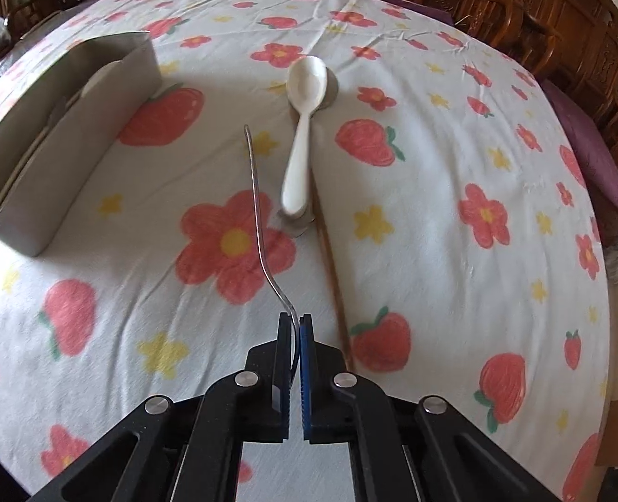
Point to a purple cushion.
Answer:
(594, 157)

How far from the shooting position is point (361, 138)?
200 millimetres

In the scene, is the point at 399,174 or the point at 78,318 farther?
the point at 399,174

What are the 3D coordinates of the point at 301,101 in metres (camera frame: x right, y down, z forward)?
(-0.005, -0.117, 0.203)

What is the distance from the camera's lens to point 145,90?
18.8cm

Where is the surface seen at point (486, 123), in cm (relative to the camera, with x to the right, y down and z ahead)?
(19.1, -13.5, 24.1)

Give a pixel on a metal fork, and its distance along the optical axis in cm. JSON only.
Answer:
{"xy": [256, 199], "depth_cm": 16.8}

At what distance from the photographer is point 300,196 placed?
156mm

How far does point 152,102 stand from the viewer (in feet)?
0.646

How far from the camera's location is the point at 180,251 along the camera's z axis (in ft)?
0.492

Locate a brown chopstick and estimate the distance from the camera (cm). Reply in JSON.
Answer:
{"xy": [332, 264], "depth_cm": 15.7}

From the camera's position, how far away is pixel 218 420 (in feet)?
0.197

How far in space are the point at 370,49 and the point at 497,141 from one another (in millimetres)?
175

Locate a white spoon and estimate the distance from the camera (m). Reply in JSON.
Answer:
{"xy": [304, 125], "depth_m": 0.188}

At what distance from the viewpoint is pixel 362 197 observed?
0.178 meters

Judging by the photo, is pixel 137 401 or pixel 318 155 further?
pixel 318 155

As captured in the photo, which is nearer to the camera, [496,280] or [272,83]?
[496,280]

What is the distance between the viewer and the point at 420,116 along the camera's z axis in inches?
8.80

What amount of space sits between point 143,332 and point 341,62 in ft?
0.950

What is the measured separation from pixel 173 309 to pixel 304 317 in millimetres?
73

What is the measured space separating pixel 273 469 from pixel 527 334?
0.185 metres
